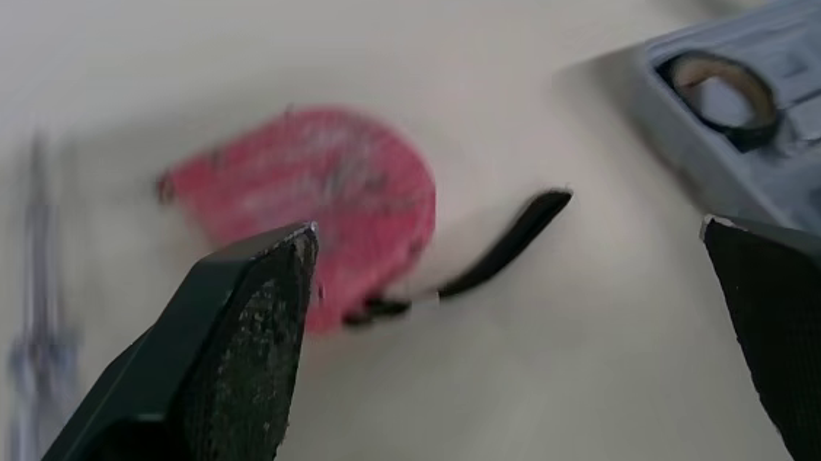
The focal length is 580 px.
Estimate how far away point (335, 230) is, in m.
0.14
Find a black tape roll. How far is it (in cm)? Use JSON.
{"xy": [689, 69], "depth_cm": 20.2}
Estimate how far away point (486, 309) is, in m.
0.15
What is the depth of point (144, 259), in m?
0.14
